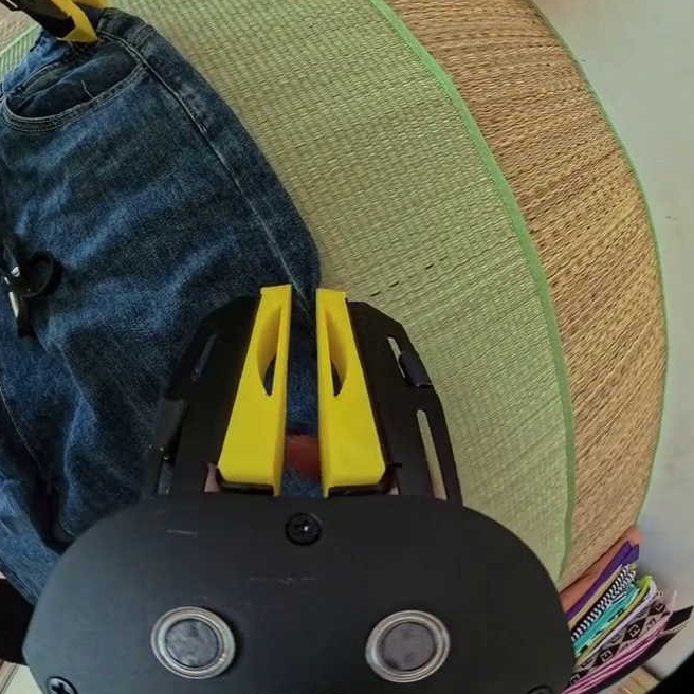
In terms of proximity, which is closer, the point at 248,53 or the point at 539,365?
the point at 248,53

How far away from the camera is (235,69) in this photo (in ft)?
0.496

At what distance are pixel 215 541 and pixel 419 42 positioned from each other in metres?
0.343

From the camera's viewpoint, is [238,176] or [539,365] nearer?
[238,176]

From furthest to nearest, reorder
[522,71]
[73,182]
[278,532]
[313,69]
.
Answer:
[522,71], [313,69], [73,182], [278,532]

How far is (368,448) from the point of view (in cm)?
7.1

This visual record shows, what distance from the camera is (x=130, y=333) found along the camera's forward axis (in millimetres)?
156

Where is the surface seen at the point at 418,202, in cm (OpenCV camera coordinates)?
(5.6, -10.5, 20.2)

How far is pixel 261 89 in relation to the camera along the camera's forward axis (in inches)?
6.30

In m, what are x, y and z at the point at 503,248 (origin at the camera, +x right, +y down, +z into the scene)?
(0.134, -0.078, 0.225)

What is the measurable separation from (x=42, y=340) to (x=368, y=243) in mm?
254

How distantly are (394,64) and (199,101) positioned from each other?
16.4cm

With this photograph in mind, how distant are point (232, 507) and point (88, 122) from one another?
0.271 m

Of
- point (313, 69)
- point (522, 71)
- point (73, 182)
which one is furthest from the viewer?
point (522, 71)

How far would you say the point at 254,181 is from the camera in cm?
16.7

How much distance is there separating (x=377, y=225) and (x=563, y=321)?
213mm

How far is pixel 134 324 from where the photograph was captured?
6.16 inches

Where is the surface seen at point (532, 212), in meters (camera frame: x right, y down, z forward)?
(0.175, -0.114, 0.228)

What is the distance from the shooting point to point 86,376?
15.0cm

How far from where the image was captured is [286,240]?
0.179m

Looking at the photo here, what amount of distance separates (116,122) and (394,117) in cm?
21.5

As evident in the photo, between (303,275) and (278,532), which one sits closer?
(278,532)

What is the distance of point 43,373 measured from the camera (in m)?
0.153
